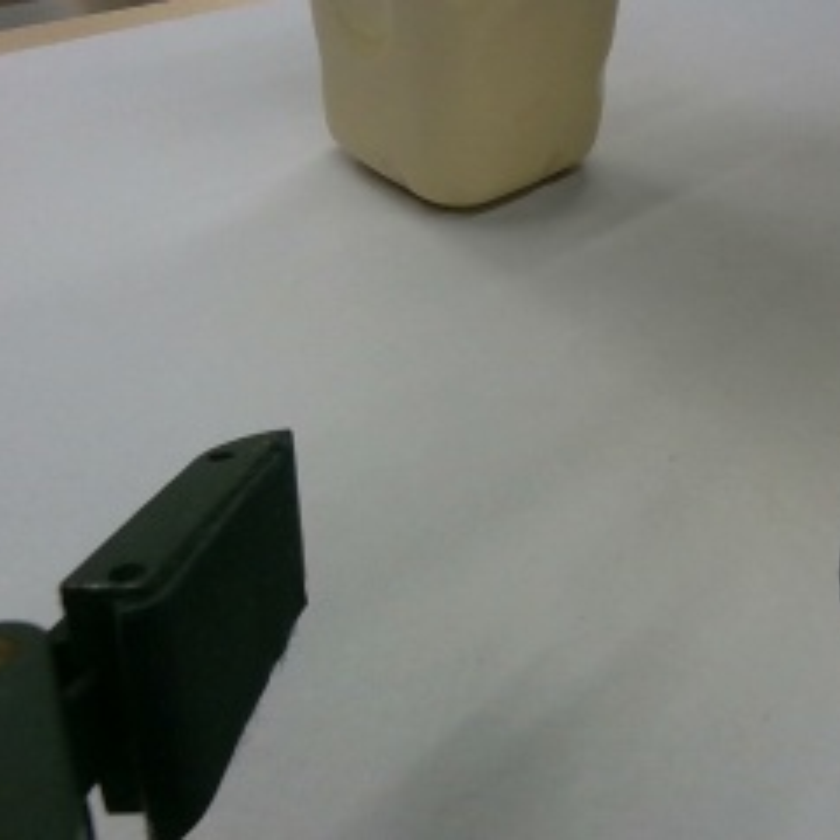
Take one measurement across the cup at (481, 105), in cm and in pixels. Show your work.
Physical size ≈ 9.8 cm
Edge pixels: (323, 105), (600, 105)
Size in pixels = 600 − 323 = 277 px
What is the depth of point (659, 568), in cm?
16.9
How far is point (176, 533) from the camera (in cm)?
7.2
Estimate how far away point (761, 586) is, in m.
0.167
